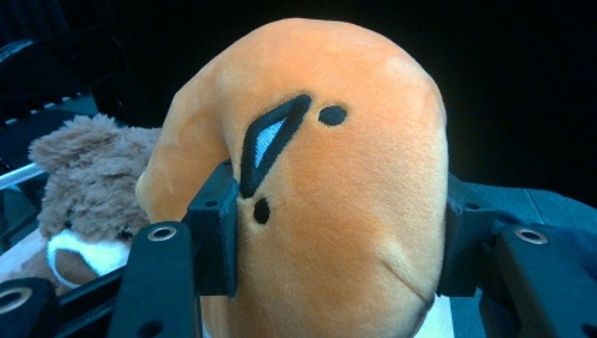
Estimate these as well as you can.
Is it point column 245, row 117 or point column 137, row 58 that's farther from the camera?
point column 137, row 58

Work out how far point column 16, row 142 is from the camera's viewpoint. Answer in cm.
92.9

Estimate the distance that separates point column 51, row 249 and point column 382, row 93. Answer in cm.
22.5

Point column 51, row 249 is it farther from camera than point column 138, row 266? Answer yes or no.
Yes

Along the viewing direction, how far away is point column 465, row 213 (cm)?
7.3

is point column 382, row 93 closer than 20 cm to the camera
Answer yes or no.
Yes

